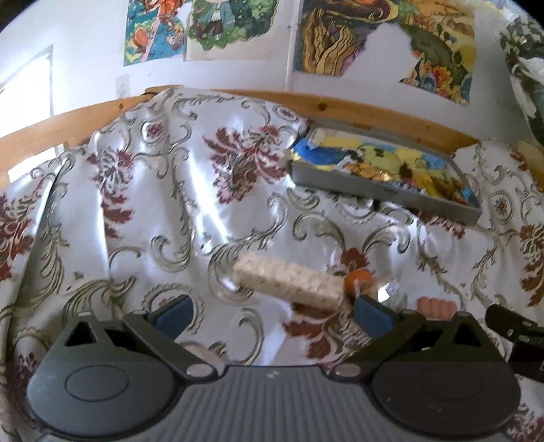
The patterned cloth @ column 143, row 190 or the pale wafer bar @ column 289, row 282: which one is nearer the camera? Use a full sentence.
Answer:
The patterned cloth @ column 143, row 190 and the pale wafer bar @ column 289, row 282 differ in depth, and the closer of them is the pale wafer bar.
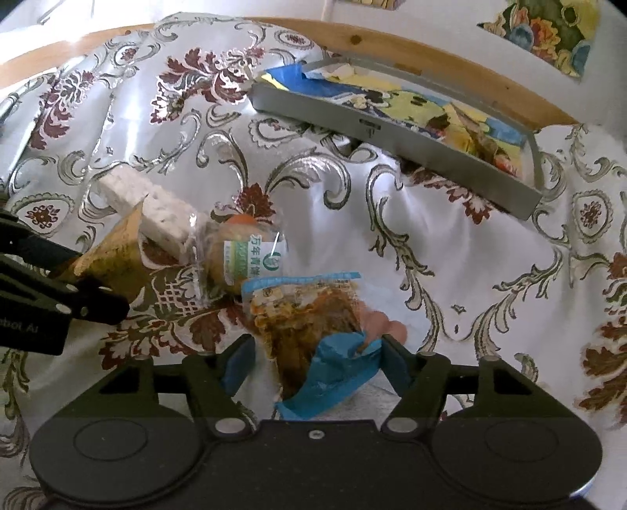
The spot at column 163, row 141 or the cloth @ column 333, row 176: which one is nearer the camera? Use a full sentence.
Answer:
The spot at column 163, row 141 and the cloth @ column 333, row 176 differ in depth, and the closer of them is the cloth @ column 333, row 176.
